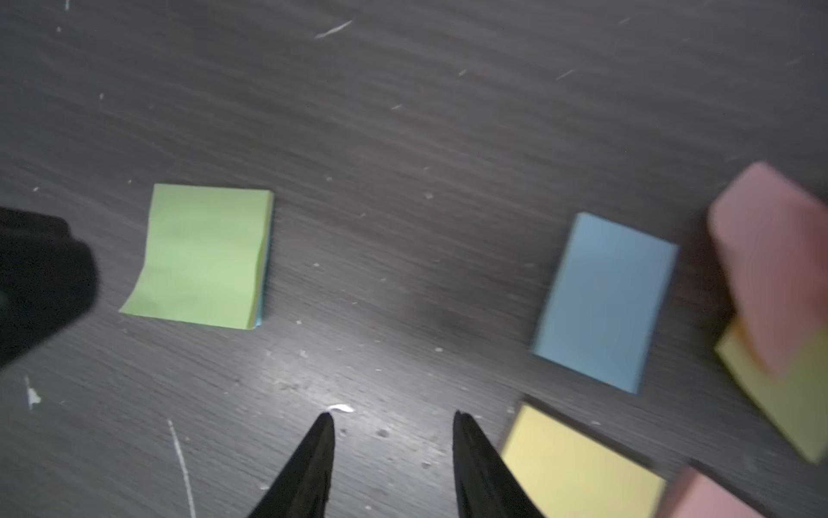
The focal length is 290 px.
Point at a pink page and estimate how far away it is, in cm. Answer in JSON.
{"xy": [700, 499], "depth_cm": 14.7}
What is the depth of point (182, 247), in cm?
17.7
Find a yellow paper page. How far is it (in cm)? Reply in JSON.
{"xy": [579, 481], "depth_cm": 15.0}
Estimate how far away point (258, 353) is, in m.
0.175
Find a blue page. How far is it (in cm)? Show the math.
Pixel: (599, 315)
Endpoints: (582, 372), (632, 229)
Apparent size = √((632 − 582)² + (372 − 229)²) = 151 px
Actual size ≈ 7.7 cm
Depth = focal length × actual size / apparent size = 290 × 7.7 / 151 = 14.8 cm
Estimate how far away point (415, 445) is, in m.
0.165
